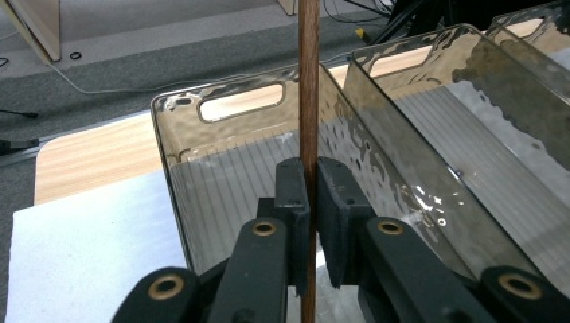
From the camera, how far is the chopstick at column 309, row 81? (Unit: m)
Approx. 0.089 metres.
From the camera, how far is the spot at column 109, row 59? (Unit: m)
Approx. 1.369 metres.
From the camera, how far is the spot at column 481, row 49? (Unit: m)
Approx. 0.310 metres.
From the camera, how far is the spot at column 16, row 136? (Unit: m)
Approx. 1.111 metres.
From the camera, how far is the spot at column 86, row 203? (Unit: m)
Approx. 0.261 metres.
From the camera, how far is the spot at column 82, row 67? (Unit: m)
Approx. 1.331 metres.
